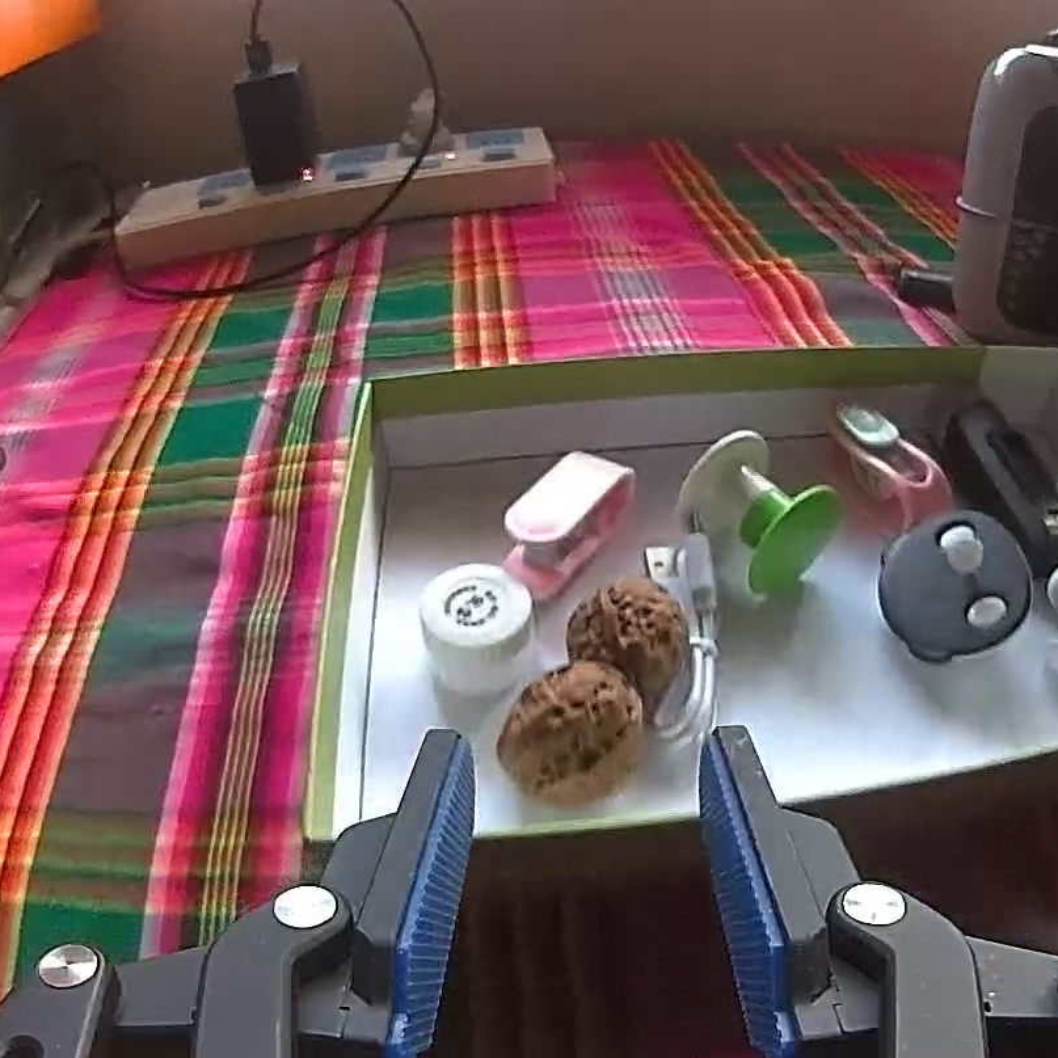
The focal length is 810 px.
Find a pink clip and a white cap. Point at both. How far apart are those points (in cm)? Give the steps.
Pink clip: pixel (573, 509), depth ≈ 20.4 cm
White cap: pixel (471, 608), depth ≈ 18.8 cm
Gap across the image ≈ 3.4 cm
Depth gap = 20.4 − 18.8 = 1.6 cm
Distance = √(gap across the image² + depth gap²) = √(3.4² + 1.6²) = 3.8 cm
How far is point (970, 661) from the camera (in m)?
0.20
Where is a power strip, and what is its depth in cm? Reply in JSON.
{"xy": [501, 165], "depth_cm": 40.2}
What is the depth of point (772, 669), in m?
0.20
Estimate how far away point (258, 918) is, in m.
0.07
